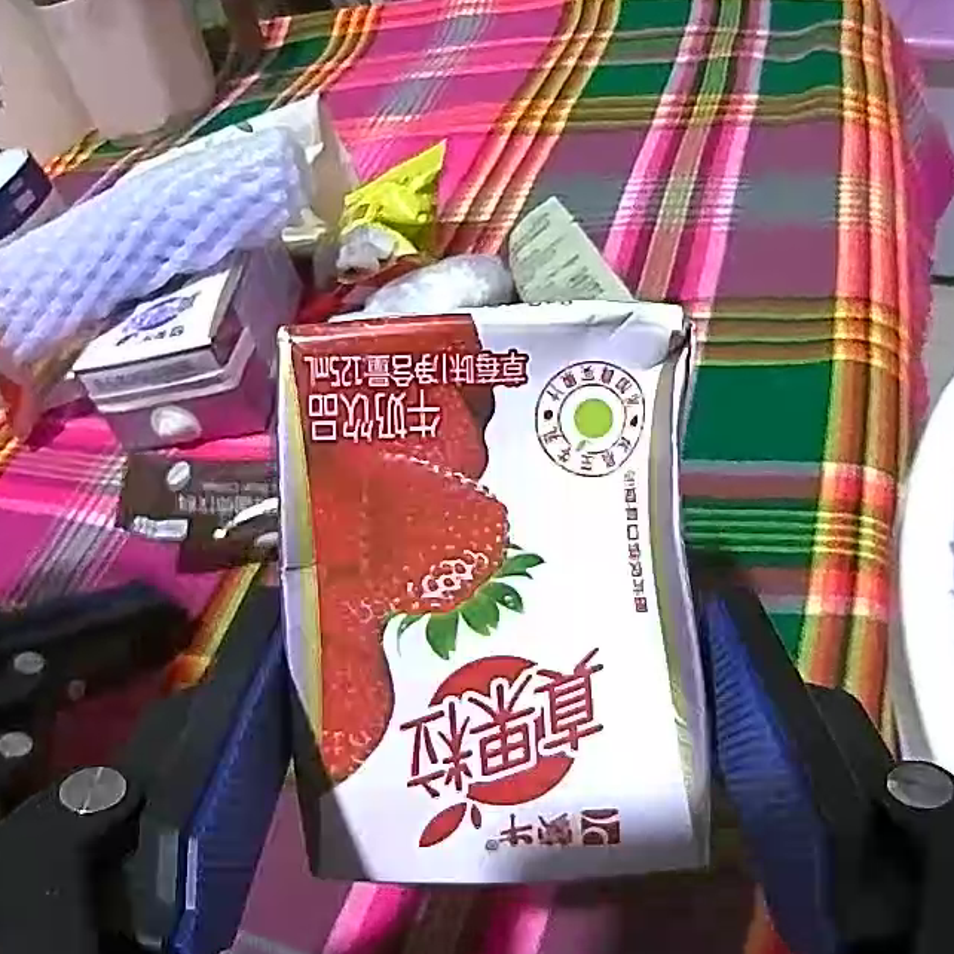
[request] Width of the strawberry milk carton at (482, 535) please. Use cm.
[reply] 5 cm
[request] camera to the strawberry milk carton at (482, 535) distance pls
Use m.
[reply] 0.11 m
